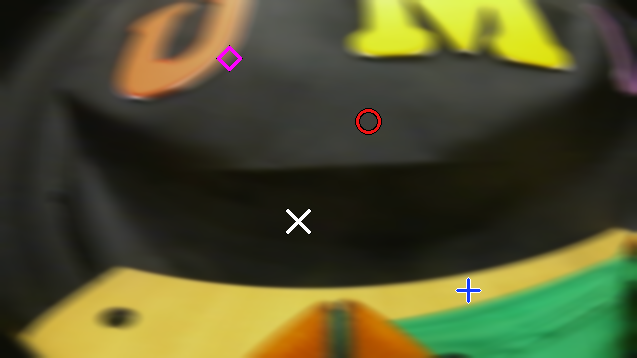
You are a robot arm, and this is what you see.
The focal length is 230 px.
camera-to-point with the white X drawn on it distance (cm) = 29.1
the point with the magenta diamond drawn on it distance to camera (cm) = 24.5
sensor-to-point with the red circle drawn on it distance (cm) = 24.8
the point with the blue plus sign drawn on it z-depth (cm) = 22.3
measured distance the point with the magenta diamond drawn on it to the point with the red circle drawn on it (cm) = 20.9
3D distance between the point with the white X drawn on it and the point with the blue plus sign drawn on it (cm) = 26.4
